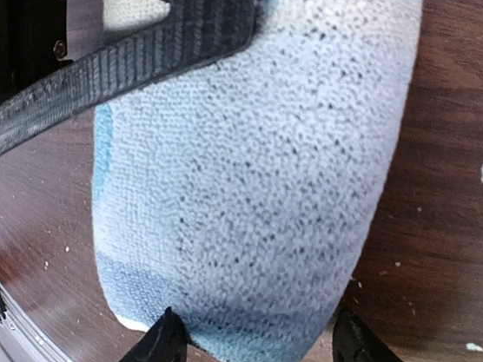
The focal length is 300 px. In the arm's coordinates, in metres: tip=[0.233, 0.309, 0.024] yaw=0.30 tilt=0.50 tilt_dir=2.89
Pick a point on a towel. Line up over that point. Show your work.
Towel: at (241, 171)
Going straight down, the gripper lands at: (258, 325)
Offset right in the image ≈ 0.000 m
Offset up in the image ≈ 0.055 m
Image right, in the arm's axes = (cos(yaw), sin(yaw)) = (cos(0.30), sin(0.30)) = (0.955, 0.296)
Image up, in the arm's axes = (-sin(yaw), cos(yaw)) = (-0.296, 0.955)
Move = offset right × image right + offset up × image up = 0.000 × (0.955, 0.296) + 0.055 × (-0.296, 0.955) = (-0.016, 0.053) m
New position = tip + move = (0.233, 0.309) + (-0.016, 0.053) = (0.217, 0.362) m
Distance to move = √((-0.016)² + 0.053²) = 0.055 m
Already lined up (within 0.02 m)? 0.055 ≥ 0.02, so no
